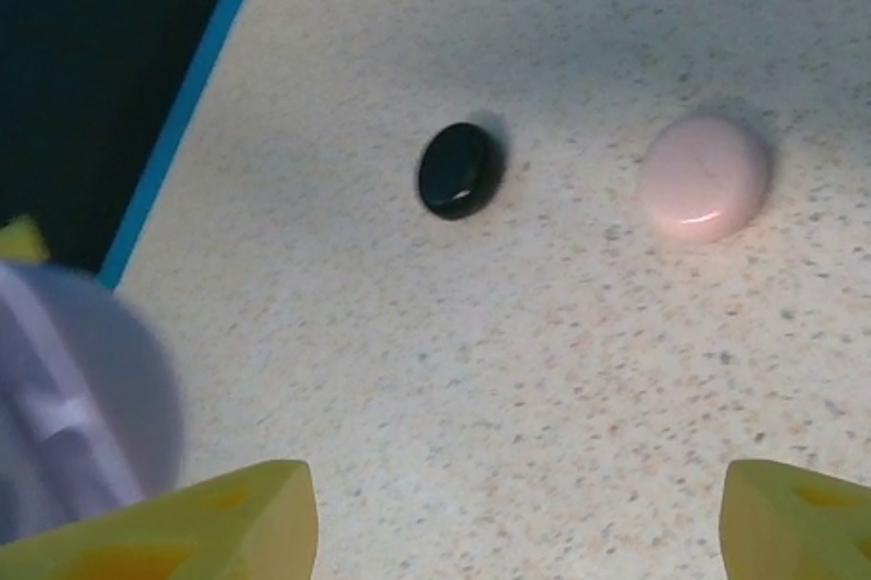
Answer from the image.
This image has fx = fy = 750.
In the photo, does the pale pink round case at (x=704, y=176) lie right or left of the open case at (x=27, y=393)? Answer in JSON. Answer: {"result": "right"}
If the pale pink round case at (x=704, y=176) were picked up and set down at the black round case at (x=460, y=168), which way would it have moved across the image: left or right? Answer in JSON. Answer: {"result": "left"}
Is the width of the pale pink round case at (x=704, y=176) over 2.4 centimeters? Answer in JSON. Answer: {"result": true}
Does moving the open case at (x=27, y=393) to where the black round case at (x=460, y=168) is mean moving it farther from the camera or closer to the camera? Answer in JSON. Answer: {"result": "farther"}
In the photo, compared with the open case at (x=27, y=393), is the pale pink round case at (x=704, y=176) down or up? Answer in JSON. Answer: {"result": "up"}
hey, quick one: if someone slid the open case at (x=27, y=393) over to the pale pink round case at (x=704, y=176), would it be getting closer to the camera or farther from it? Answer in JSON. Answer: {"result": "farther"}
On the screen, to get to the open case at (x=27, y=393), which vertical direction does the black round case at (x=460, y=168) need to take? Answer in JSON. Answer: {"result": "down"}
